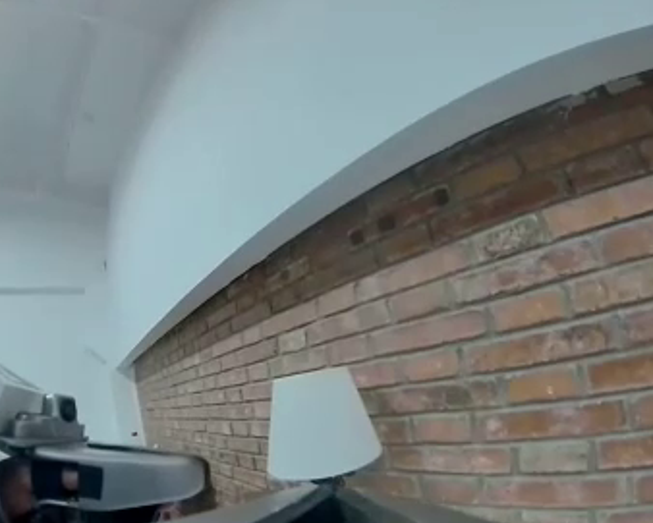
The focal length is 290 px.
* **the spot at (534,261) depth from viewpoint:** 38.3 cm
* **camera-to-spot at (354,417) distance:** 42.4 cm
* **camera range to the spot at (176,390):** 127.5 cm
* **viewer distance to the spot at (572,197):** 36.0 cm
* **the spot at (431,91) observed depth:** 39.7 cm
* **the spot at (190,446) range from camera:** 114.9 cm
